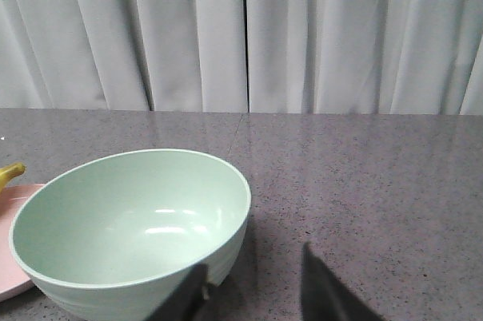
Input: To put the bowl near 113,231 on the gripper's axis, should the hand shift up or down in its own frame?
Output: Down.
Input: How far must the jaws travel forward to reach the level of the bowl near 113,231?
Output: 27.3cm.
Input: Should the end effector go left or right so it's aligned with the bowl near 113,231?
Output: Left.
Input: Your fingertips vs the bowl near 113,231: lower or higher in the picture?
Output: Lower.
